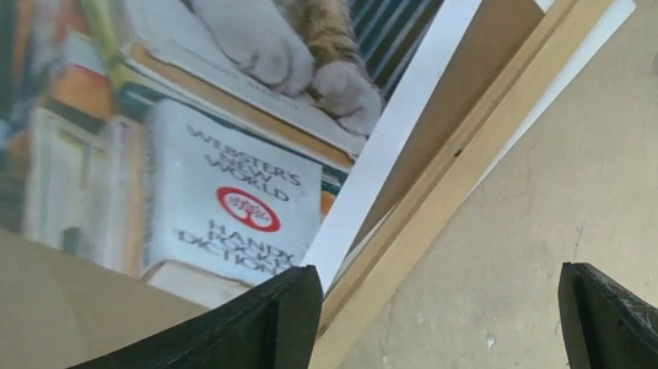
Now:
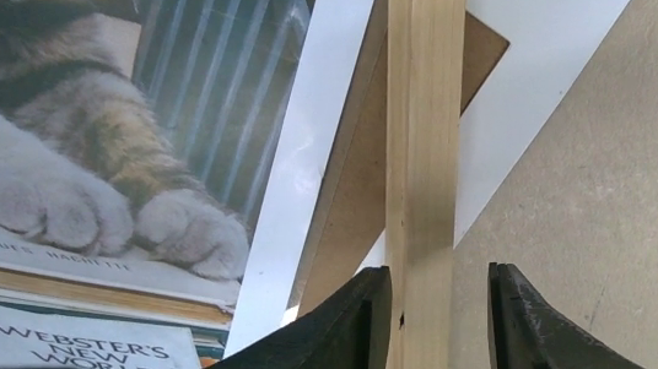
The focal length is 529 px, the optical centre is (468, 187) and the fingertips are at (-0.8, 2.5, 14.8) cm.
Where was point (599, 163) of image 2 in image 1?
[595, 120]
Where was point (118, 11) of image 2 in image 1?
out of view
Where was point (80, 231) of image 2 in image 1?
[275, 72]
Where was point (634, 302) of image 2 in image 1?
[606, 225]
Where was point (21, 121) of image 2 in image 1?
out of view
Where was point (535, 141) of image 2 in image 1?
[562, 95]
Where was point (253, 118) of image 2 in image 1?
[406, 31]
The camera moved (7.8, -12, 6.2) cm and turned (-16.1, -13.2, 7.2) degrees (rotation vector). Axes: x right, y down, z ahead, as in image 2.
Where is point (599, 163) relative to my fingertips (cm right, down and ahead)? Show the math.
Match in image 1: (595, 120)
Lens distortion: small
Corrected for the turn = (595, 120) rotated by (16.1, 13.2, -7.2) degrees = (731, -83)
Disparity in y = -83 - 163 = -246 px
Pixels from centre = -83 - 187 = -270 px
Depth = (focal length * move down - pixels from centre * move ahead) / disparity = (529 * (-12) - (-270) * 6.2) / (-246) = (-6348 - (-1674)) / (-246) = -4674 / (-246) = 19.0 cm
Right of the camera = (x - centre x) * depth / focal length = (599 - 468) * 19.0 / 529 = 4.7 cm
Down from the camera = (y - centre y) * depth / focal length = (163 - 187) * 19.0 / 529 = -0.9 cm
Offset = (right, down, depth) - fingertips = (4.7, -0.9, 19.0) - (-0.8, 2.5, 14.8) = (5.5, -3.4, 4.2) cm
Is that point where the fingertips would close? no
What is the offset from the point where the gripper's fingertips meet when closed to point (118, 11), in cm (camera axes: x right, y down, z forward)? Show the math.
Match in image 1: out of view, so can't triangulate
Depth ≈ 14.5 cm
Right of the camera = (x - centre x) * depth / focal length = (118 - 468) * 14.5 / 529 = -9.6 cm
Down from the camera = (y - centre y) * depth / focal length = (11 - 187) * 14.5 / 529 = -4.8 cm
Offset = (right, down, depth) - fingertips = (-9.6, -4.8, 14.5) - (-0.8, 2.5, 14.8) = (-8.8, -7.3, -0.3) cm
Is that point where the fingertips would close? no
